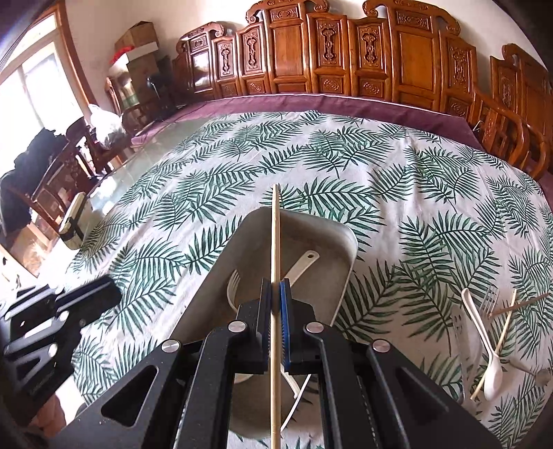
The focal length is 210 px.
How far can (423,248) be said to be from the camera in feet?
0.723

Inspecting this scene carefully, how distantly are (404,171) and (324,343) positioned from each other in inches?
13.84

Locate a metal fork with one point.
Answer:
(491,301)

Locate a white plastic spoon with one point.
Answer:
(493, 376)

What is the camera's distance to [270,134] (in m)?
0.464

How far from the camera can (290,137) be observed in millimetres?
435

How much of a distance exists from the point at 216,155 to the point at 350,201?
0.316 metres

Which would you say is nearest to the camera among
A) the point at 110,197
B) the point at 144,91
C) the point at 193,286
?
the point at 193,286

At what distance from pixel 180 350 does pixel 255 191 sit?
294mm

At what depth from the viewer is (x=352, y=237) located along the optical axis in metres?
0.193

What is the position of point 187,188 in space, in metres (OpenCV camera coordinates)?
(-0.173, -0.088, 0.388)

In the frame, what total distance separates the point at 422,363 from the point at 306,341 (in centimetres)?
17.4

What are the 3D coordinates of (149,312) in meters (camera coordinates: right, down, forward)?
(-0.168, 0.106, 0.234)

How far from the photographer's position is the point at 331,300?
0.207 metres

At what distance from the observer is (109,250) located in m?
0.327

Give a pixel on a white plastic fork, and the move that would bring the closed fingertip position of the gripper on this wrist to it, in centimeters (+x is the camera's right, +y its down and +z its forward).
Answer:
(232, 288), offset (-4.7, 2.4, 9.5)

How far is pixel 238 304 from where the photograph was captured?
22.4 cm

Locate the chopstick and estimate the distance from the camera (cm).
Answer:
(275, 263), 13.1 cm

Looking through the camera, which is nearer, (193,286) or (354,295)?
(354,295)

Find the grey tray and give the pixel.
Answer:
(349,256)

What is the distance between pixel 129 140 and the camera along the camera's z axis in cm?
123.3

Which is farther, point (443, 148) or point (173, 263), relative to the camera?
point (443, 148)

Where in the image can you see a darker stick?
[522, 304]
